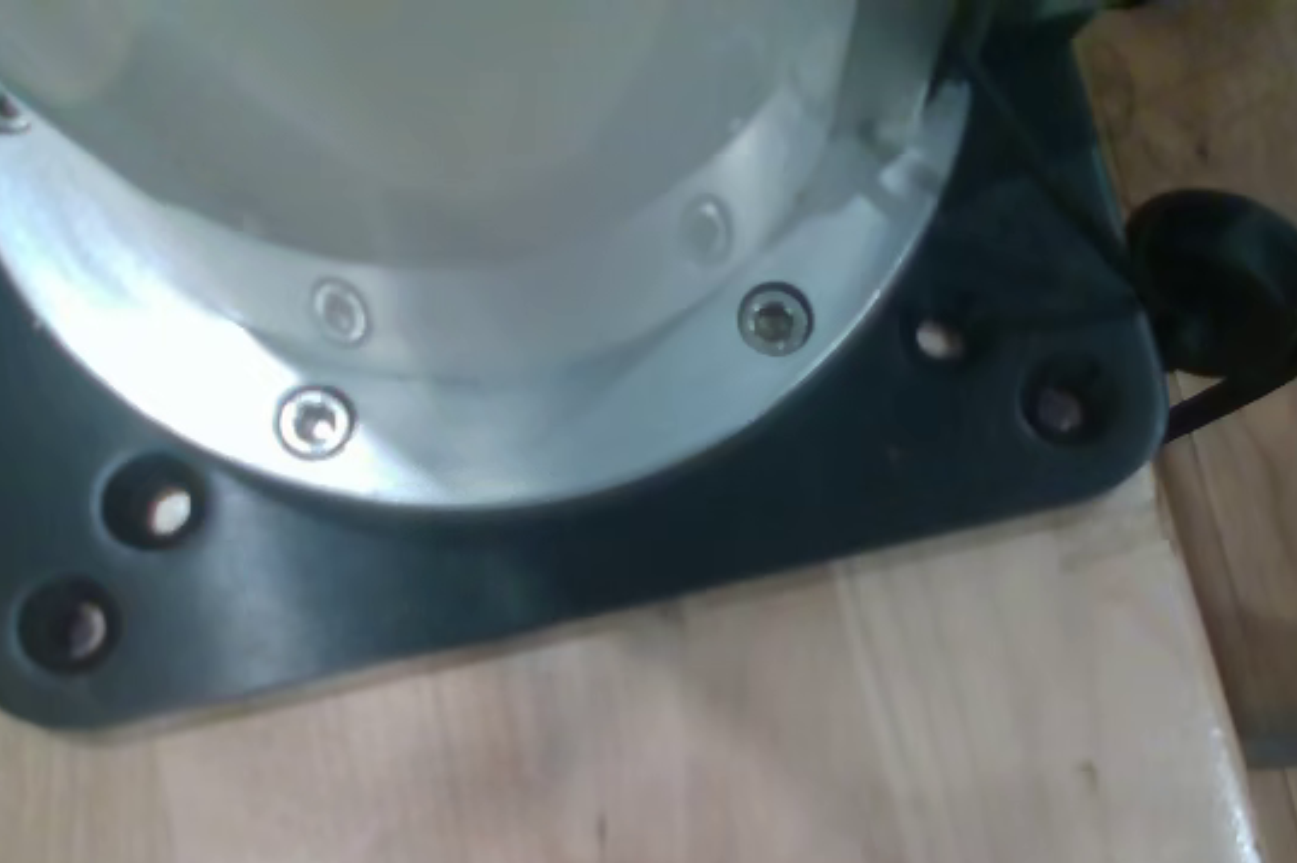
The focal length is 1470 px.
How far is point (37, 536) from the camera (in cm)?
17.3
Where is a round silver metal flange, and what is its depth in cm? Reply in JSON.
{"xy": [461, 423], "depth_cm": 16.6}
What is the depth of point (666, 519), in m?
0.176
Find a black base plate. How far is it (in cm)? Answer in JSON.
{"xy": [290, 589], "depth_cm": 17.4}
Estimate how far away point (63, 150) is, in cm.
16.9
